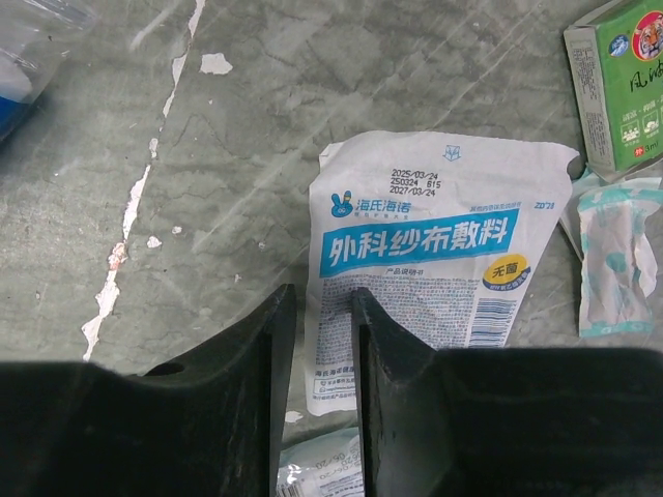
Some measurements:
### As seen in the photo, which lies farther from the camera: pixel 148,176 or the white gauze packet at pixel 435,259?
the white gauze packet at pixel 435,259

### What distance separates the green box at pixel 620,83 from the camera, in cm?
about 14.1 centimeters

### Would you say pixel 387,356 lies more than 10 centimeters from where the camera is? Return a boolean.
false

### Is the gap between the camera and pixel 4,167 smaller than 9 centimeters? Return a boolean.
false

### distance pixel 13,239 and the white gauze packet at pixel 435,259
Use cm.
about 13.7 centimeters

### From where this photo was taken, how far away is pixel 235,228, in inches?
about 5.5 inches

